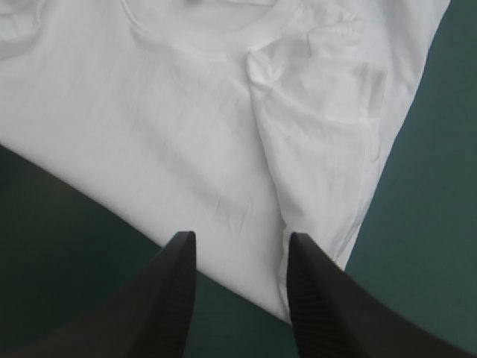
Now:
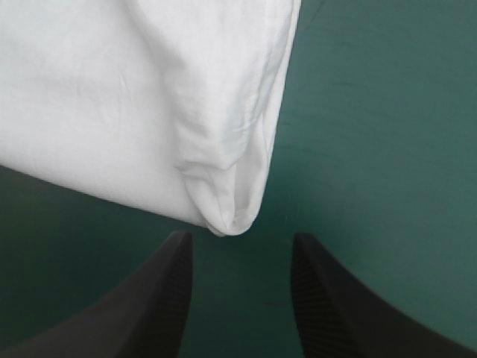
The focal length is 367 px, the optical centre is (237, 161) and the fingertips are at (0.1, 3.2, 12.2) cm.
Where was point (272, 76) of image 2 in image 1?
[354, 228]
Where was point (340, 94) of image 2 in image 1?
[396, 247]
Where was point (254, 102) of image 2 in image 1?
[341, 245]
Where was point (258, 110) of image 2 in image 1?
[341, 249]
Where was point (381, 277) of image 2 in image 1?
out of view
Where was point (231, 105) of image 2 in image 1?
[328, 245]
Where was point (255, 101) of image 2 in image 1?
[342, 244]
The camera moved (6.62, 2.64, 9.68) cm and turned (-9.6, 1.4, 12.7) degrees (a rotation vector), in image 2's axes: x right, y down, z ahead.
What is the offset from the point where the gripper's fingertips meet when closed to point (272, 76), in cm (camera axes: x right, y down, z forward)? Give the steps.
In image 1: (354, 228)
Lens distortion: small
Corrected for the turn = (354, 228) rotated by (9.6, -1.4, -12.7) degrees = (348, 140)
Disparity in x = 348 − 272 = 76 px
Pixels from centre = 348 − 237 = 111 px
Depth = (focal length × move right − pixels from centre × move ahead) / disparity = (367 × 6.62 − 111 × 9.68) / 76 = (2429.54 − 1074.48) / 76 = 1355.06 / 76 = 17.8 cm
Right of the camera = (x − centre x) × depth / focal length = (272 − 237) × 17.8 / 367 = 1.7 cm
Down from the camera = (y − centre y) × depth / focal length = (76 − 161) × 17.8 / 367 = -4.1 cm
From the fingertips = (right, down, depth) − fingertips = (1.7, -4.1, 17.8) − (0.1, 3.2, 12.2) = (1.6, -7.3, 5.6) cm
Would closing now pinch that exact spot? no
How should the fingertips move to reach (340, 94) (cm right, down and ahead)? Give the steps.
In image 1: (396, 247)
Lens distortion: small
Corrected for the turn = (396, 247) rotated by (9.6, -1.4, -12.7) degrees = (391, 149)
Disparity in y = 149 − 94 = 55 px
Pixels from centre = 149 − 161 = -12 px
Depth = (focal length × move down − pixels from centre × move ahead) / disparity = (367 × 2.64 − (-12) × 9.68) / 55 = (968.88 − (-116.16)) / 55 = 1085.04 / 55 = 19.7 cm
Right of the camera = (x − centre x) × depth / focal length = (340 − 237) × 19.7 / 367 = 5.5 cm
Down from the camera = (y − centre y) × depth / focal length = (94 − 161) × 19.7 / 367 = -3.6 cm
From the fingertips = (right, down, depth) − fingertips = (5.5, -3.6, 19.7) − (0.1, 3.2, 12.2) = (5.4, -6.8, 7.5) cm
Would closing now pinch that exact spot? no
